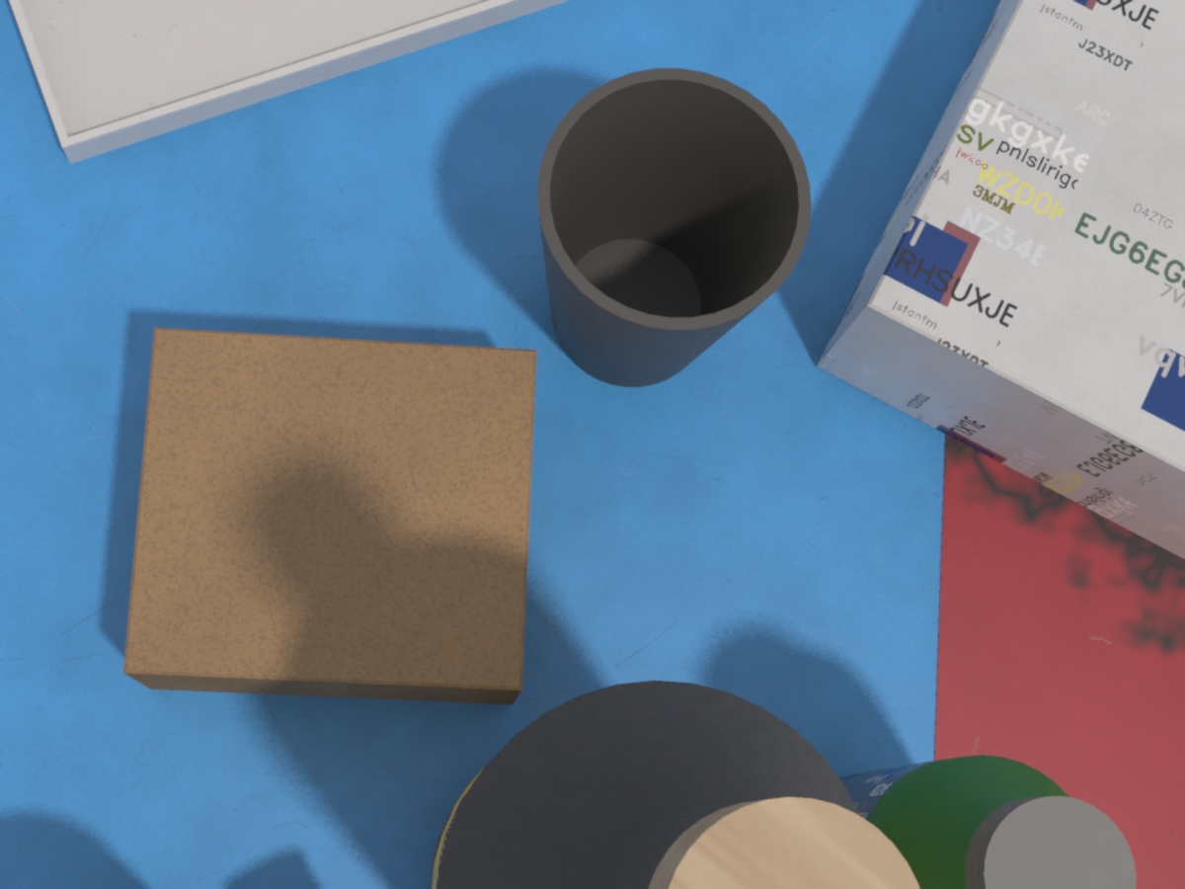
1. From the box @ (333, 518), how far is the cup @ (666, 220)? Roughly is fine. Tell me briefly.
roughly 13 cm
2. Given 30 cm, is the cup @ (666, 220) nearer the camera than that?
Nope.
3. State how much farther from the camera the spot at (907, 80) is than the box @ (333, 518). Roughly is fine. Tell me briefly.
The spot at (907, 80) is farther by 9 cm.
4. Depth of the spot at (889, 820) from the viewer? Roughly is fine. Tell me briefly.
Roughly 40 cm.
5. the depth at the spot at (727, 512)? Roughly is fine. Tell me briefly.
It's roughly 52 cm from the lens.
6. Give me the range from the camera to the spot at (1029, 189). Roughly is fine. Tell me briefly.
That's 48 cm.
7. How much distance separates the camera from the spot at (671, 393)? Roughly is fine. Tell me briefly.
Around 53 cm.
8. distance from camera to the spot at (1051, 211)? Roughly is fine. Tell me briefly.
48 cm.
